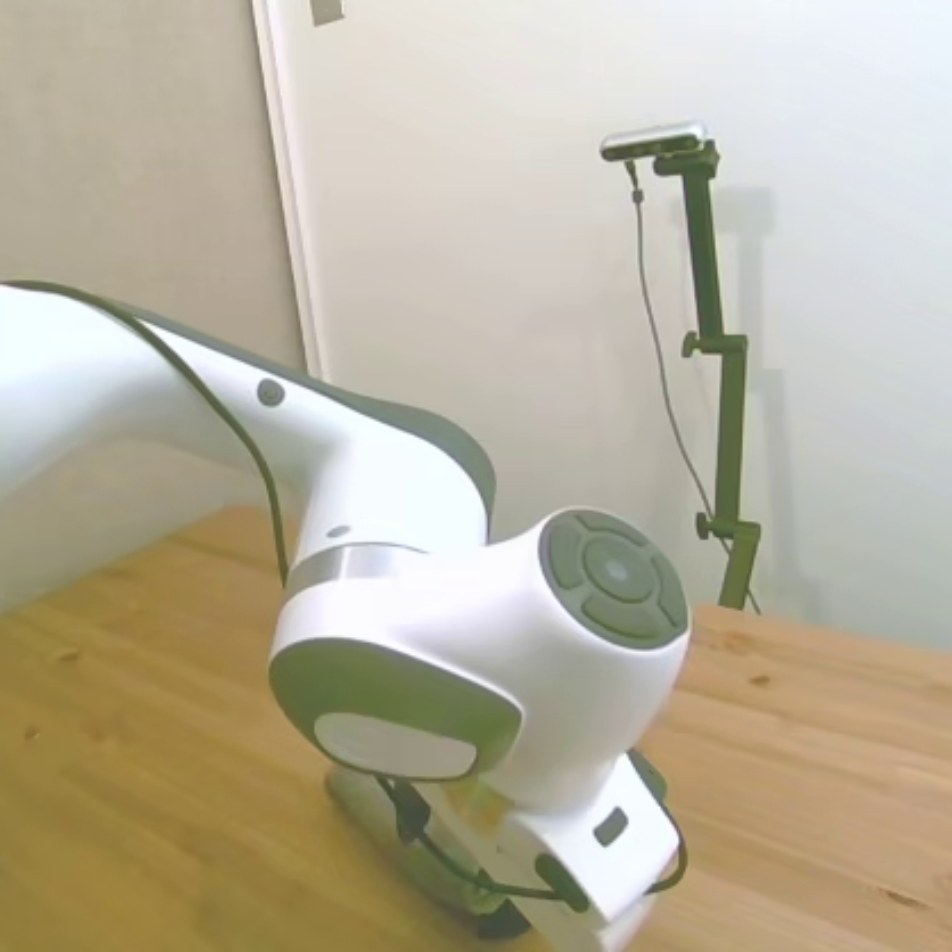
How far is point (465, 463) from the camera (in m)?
0.45
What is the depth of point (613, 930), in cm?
43.1
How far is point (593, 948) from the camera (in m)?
0.45
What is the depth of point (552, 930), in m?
0.48
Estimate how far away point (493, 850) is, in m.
0.50
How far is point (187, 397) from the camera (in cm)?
41.8
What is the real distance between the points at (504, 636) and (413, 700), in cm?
4.5
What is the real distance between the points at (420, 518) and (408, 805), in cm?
26.7
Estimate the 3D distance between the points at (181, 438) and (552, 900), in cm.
31.2
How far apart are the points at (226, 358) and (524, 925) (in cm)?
37.4
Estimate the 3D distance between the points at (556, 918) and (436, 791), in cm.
9.1
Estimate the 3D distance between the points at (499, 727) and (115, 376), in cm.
21.7
